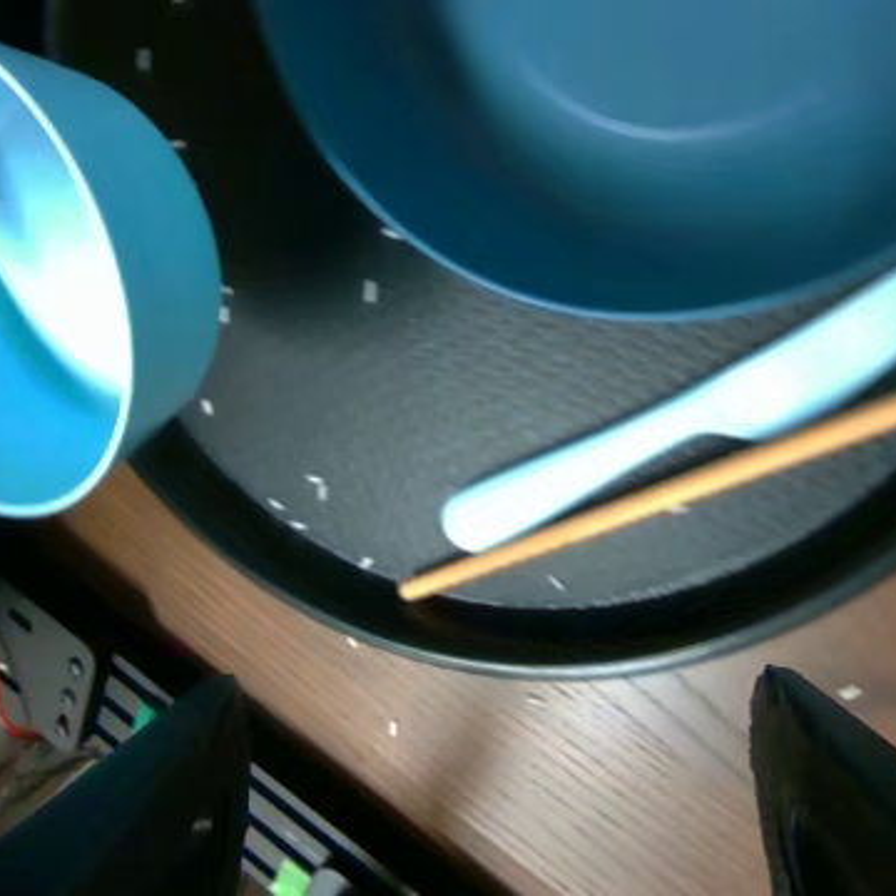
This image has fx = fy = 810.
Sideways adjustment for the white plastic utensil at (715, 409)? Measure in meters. 0.057 metres right
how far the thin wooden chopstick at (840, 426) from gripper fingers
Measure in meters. About 0.141 metres
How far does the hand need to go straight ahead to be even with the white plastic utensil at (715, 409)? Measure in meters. About 0.136 metres
